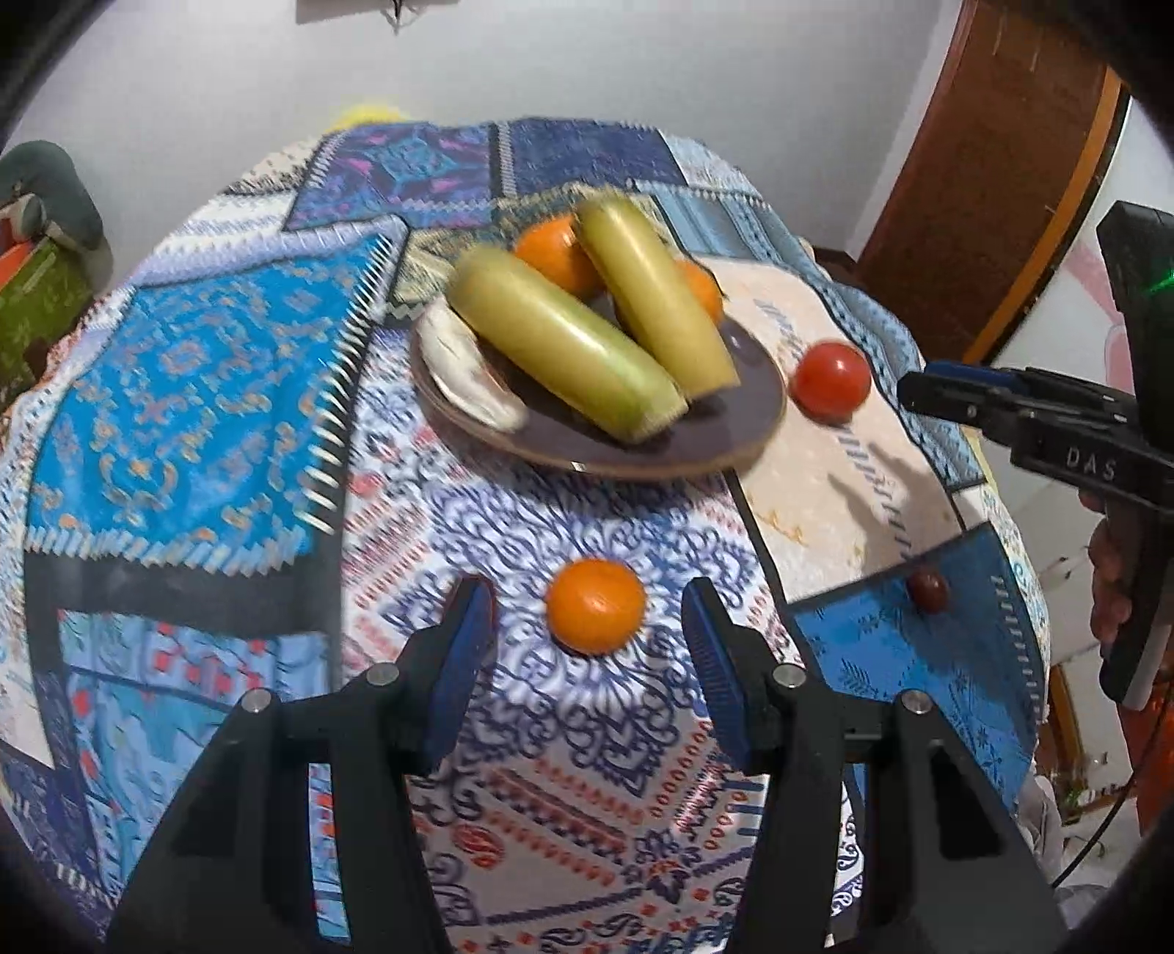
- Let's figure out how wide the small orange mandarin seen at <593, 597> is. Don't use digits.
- Thirty-two millimetres
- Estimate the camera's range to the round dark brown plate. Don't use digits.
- Two hundred millimetres
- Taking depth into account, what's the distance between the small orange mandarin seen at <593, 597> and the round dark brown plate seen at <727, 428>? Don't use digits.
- One hundred five millimetres
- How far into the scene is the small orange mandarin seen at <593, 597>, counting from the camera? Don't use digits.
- One hundred thirty-nine millimetres
